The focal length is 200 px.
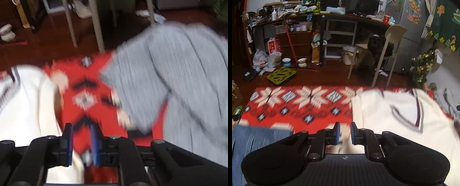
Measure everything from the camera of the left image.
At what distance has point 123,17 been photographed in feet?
4.506

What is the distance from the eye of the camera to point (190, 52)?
0.782ft

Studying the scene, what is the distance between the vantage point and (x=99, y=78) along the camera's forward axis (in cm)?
30.2

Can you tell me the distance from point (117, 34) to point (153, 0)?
0.396 m

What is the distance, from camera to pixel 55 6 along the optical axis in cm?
160.5

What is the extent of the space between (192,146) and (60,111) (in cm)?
17.5

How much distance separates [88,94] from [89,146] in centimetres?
8.2

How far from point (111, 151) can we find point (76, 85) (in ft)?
0.706

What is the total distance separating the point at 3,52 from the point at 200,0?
4.986ft

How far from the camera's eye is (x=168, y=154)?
0.084 m

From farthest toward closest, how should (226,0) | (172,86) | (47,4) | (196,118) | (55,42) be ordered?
(47,4), (55,42), (226,0), (172,86), (196,118)

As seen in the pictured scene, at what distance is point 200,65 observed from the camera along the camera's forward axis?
0.234 meters

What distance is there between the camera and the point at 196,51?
237 millimetres

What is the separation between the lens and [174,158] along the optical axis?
8.3cm

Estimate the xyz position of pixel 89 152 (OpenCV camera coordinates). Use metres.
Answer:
(-0.026, 0.068, 0.225)

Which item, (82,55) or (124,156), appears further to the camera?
(82,55)

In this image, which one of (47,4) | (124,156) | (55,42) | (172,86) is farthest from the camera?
(47,4)

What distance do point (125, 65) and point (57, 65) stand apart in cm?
12.7

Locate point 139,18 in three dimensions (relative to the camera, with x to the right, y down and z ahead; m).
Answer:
(0.195, -0.519, 1.353)

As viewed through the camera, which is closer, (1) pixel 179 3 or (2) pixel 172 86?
(2) pixel 172 86

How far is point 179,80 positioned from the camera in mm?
238

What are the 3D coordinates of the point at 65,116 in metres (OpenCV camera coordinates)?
(-0.063, 0.032, 0.262)

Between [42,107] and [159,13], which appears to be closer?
[42,107]
